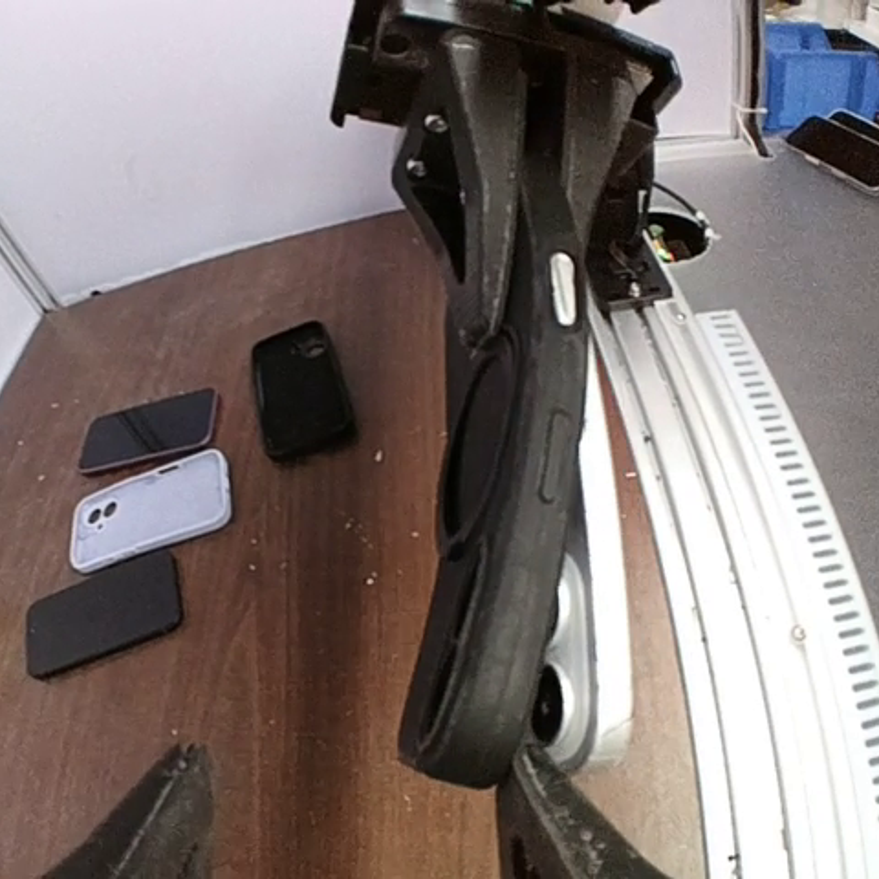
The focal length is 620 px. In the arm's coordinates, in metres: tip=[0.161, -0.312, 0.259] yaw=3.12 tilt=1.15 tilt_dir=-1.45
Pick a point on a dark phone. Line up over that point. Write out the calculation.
Dark phone: at (303, 398)
Going straight down, the gripper lands at: (499, 852)
Gap right in the image ~ -0.121 m
Gap up in the image ~ 0.355 m
Image right, in the arm's axes = (cos(yaw), sin(yaw)) = (cos(3.12), sin(3.12)) = (-1.000, 0.022)
Image up, in the arm's axes = (-sin(yaw), cos(yaw)) = (-0.022, -1.000)
Move = gap right * image right + gap up * image up = -0.121 * (-1.000, 0.022) + 0.355 * (-0.022, -1.000) = (0.113, -0.358) m
Target = tip + move = (0.161, -0.312) + (0.113, -0.358) = (0.274, -0.670) m
Length of the move = sqrt(0.113**2 + (-0.358)**2) = 0.375 m
Lined up to begin with (within 0.02 m)? 0.375 >= 0.02, so no
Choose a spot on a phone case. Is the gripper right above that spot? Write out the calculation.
Phone case: at (173, 504)
Going straight down, the gripper lands at: (499, 852)
Gap right in the image ~ -0.231 m
Gap up in the image ~ 0.269 m
Image right, in the arm's axes = (cos(yaw), sin(yaw)) = (cos(3.12), sin(3.12)) = (-1.000, 0.022)
Image up, in the arm's axes = (-sin(yaw), cos(yaw)) = (-0.022, -1.000)
Move = gap right * image right + gap up * image up = -0.231 * (-1.000, 0.022) + 0.269 * (-0.022, -1.000) = (0.225, -0.274) m
Target = tip + move = (0.161, -0.312) + (0.225, -0.274) = (0.386, -0.586) m
Length of the move = sqrt(0.225**2 + (-0.274)**2) = 0.355 m
Lined up (within 0.02 m)? 0.355 >= 0.02, so no
